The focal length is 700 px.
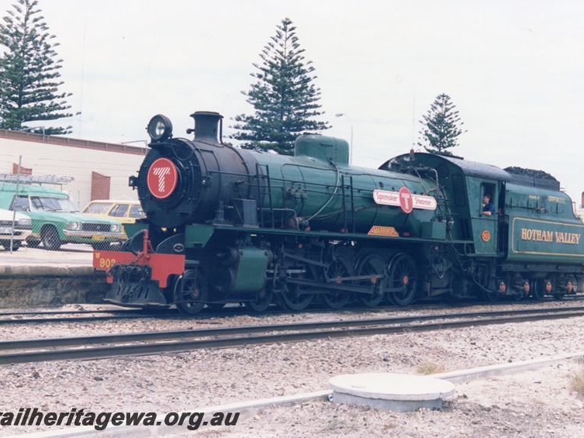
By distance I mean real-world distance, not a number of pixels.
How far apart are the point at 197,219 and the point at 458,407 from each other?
6.81 metres

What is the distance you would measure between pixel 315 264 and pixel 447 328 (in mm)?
2913

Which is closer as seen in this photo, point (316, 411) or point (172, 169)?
point (316, 411)

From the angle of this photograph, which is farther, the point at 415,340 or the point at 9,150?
the point at 9,150

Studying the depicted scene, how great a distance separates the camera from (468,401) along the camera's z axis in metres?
6.79

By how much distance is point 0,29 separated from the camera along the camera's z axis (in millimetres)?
42154

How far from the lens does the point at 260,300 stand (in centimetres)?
1317

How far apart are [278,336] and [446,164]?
8.69 metres

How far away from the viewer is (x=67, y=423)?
17.9ft

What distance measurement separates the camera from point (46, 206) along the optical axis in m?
21.7

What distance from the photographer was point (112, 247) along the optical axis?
42.9 ft

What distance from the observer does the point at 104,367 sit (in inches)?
294

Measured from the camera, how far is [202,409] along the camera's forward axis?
18.9 ft

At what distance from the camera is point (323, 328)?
11.5m

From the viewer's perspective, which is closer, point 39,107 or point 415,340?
point 415,340

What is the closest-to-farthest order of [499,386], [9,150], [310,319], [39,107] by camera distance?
[499,386] → [310,319] → [9,150] → [39,107]

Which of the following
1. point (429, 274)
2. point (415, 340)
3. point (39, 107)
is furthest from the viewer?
point (39, 107)

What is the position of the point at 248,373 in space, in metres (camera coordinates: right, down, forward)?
(-0.48, 1.70, 7.75)

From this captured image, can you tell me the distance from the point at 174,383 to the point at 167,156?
20.4ft

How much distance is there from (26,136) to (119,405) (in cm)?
3592

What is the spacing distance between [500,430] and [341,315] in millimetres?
7638

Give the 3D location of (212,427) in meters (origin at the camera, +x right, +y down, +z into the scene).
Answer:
(-0.64, 1.67, 5.64)

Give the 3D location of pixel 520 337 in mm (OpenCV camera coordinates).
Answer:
(3707, 1929, 11408)
